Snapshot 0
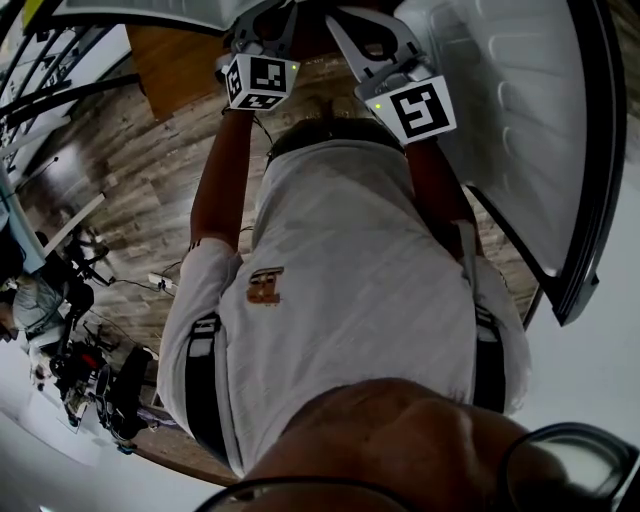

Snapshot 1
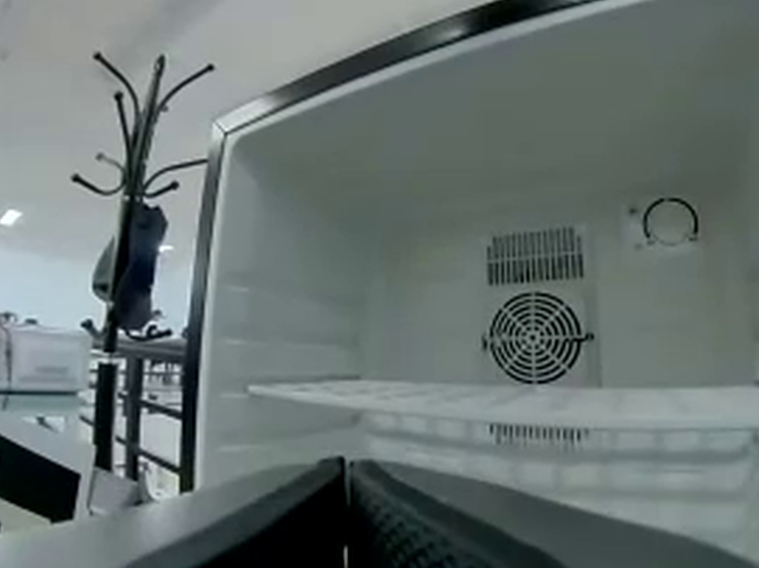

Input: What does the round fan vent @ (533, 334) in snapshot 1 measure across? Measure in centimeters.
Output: about 8.2 cm
